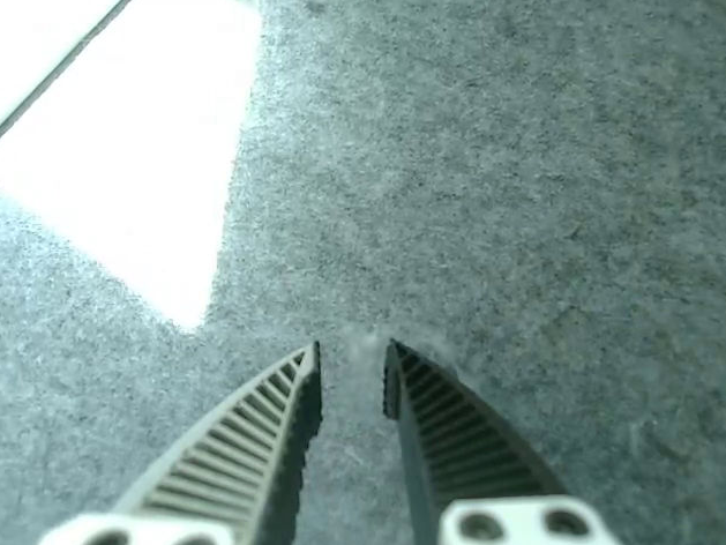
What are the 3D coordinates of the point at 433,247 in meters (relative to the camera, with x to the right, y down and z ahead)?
(0.028, -0.010, 0.206)

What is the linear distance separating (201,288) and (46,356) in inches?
2.36

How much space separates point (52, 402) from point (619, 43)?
281mm

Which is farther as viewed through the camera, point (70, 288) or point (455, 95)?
point (455, 95)

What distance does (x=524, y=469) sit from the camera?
91 mm

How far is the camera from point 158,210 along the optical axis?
21.5 cm

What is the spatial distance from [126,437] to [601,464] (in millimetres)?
162

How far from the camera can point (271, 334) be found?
0.194 metres

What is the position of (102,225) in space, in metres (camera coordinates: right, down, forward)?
(-0.106, -0.019, 0.213)

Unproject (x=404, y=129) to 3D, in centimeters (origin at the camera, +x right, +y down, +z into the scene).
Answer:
(1.8, -6.2, 22.7)

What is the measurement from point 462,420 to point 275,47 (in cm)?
20.5

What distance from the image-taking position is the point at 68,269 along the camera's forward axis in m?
0.206

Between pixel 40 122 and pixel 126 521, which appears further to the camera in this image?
pixel 40 122

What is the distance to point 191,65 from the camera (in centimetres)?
24.3

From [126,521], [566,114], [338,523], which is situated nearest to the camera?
[126,521]

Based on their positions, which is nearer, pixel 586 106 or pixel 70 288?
pixel 70 288

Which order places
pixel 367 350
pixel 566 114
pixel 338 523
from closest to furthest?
pixel 338 523, pixel 367 350, pixel 566 114

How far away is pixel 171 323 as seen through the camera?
197 millimetres

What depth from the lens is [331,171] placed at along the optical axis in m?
0.220

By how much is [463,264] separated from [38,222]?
0.566 feet

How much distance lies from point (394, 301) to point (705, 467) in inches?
4.63

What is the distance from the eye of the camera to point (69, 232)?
212 millimetres

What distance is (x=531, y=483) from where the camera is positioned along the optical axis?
8.8cm
